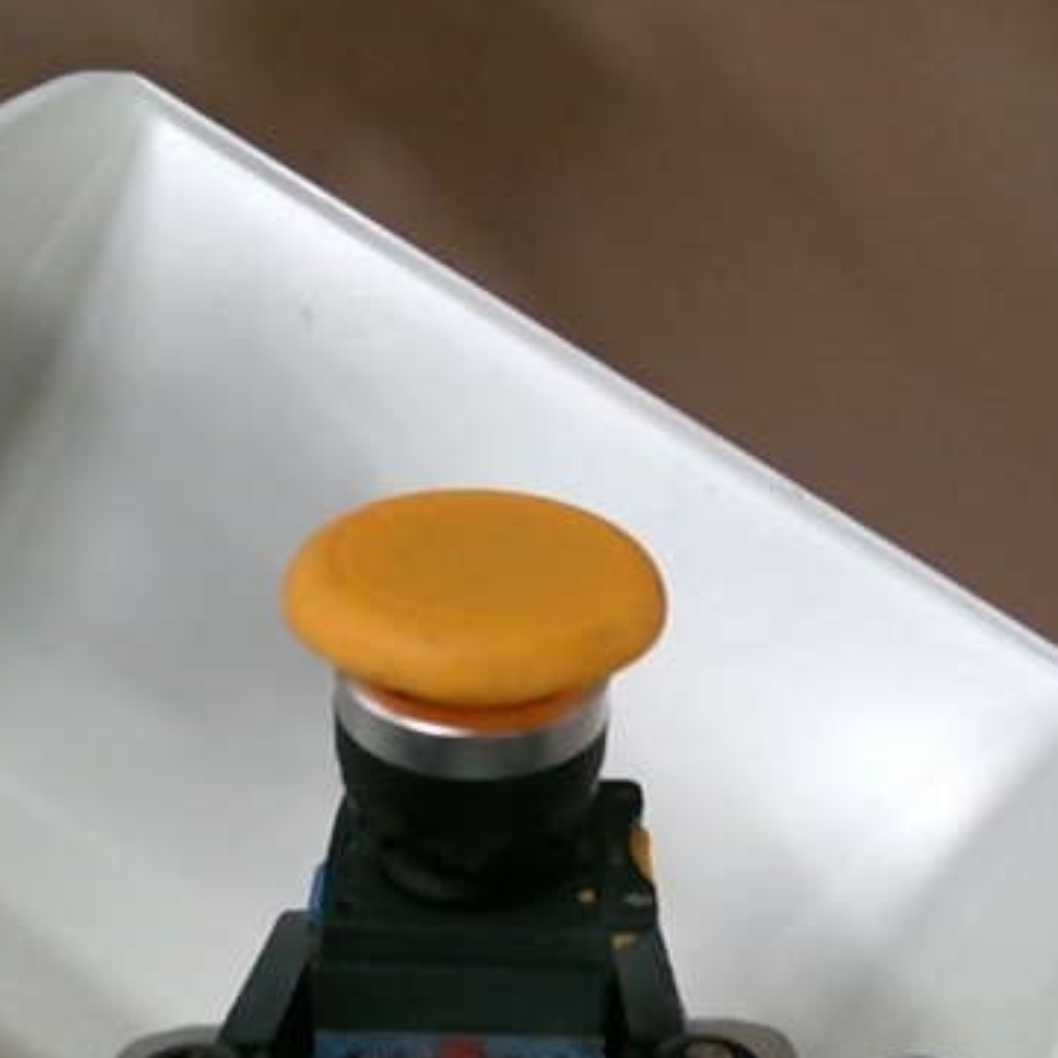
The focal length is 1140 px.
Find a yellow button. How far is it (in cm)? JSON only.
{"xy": [439, 595], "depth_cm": 11.2}
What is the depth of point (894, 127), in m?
0.453
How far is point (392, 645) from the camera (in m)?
0.107
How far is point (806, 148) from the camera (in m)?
0.455
